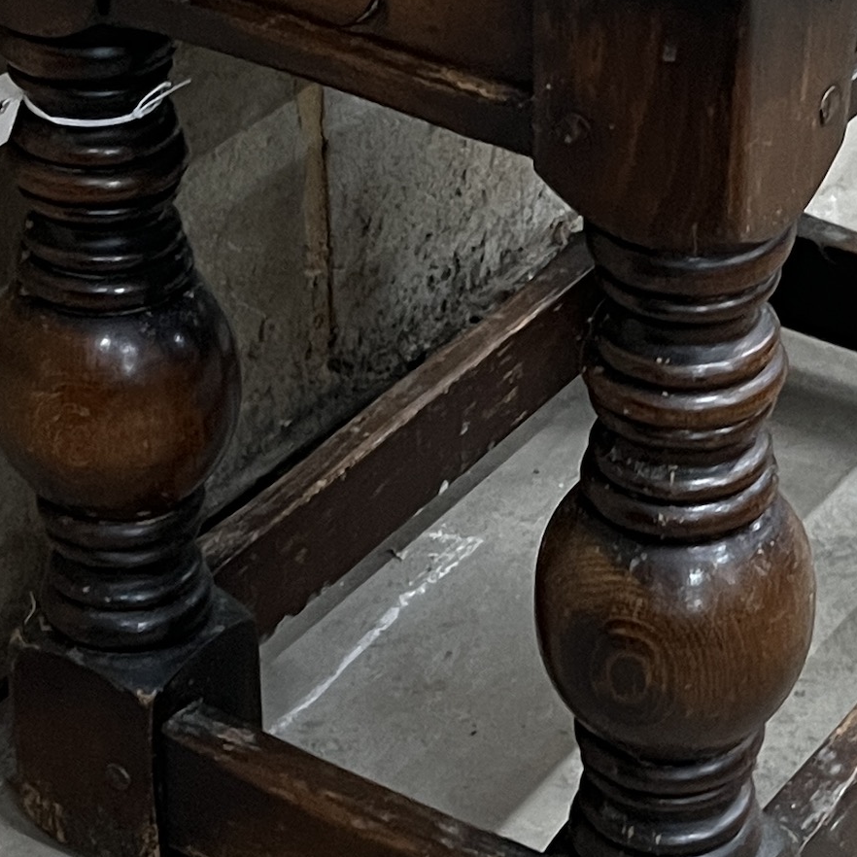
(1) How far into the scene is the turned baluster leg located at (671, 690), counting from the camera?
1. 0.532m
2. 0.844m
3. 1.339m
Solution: 3. 1.339m
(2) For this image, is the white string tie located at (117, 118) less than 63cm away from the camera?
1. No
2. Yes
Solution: 1. No
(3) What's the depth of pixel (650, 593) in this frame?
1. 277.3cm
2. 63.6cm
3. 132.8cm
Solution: 3. 132.8cm
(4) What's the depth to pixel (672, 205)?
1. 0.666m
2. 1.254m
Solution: 2. 1.254m
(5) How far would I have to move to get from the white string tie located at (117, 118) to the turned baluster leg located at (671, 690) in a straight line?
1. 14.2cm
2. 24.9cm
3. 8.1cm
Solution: 2. 24.9cm
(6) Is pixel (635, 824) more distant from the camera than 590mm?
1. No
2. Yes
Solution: 2. Yes
